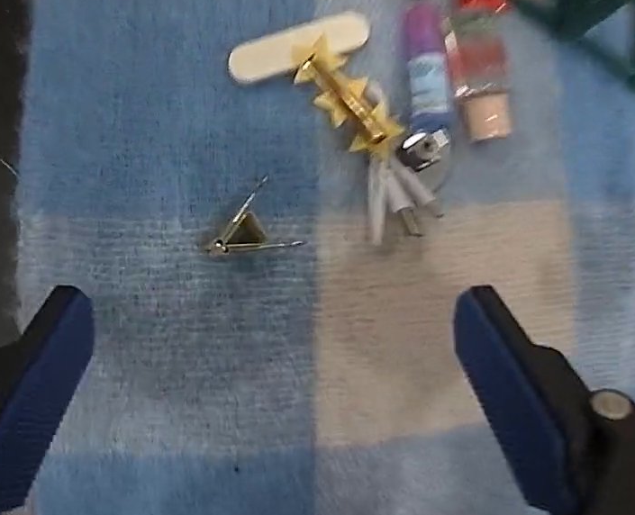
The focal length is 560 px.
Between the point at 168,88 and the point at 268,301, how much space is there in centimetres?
9.7

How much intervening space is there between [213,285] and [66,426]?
90mm

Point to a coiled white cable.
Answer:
(396, 202)

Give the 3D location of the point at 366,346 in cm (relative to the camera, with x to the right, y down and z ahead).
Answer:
(2.1, 3.8, 23.4)

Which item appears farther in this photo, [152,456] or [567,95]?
[567,95]

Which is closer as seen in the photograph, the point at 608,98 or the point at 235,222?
the point at 235,222

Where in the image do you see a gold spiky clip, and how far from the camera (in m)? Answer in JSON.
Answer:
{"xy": [346, 102], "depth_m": 0.215}

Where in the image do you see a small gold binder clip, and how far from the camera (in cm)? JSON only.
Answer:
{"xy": [238, 234], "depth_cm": 21.9}

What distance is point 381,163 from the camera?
0.224 metres

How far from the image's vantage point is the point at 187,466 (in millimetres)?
222

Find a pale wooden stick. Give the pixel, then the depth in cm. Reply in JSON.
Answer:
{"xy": [262, 57], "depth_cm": 21.4}

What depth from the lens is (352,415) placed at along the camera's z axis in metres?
0.234

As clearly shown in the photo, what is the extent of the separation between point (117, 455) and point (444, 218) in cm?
17.5

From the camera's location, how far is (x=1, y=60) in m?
0.202

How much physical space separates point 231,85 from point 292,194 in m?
0.052

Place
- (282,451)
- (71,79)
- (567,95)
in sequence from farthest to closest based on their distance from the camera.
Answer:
(567,95) → (282,451) → (71,79)

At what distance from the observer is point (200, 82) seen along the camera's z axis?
21.7 centimetres

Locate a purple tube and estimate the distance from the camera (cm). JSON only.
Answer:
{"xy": [423, 70], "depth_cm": 22.1}

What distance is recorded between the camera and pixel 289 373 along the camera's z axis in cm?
22.9

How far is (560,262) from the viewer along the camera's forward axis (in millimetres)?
251

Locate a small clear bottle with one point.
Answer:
(477, 76)

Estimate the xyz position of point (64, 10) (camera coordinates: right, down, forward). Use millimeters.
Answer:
(-111, -104, 205)

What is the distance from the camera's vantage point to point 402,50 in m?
0.233
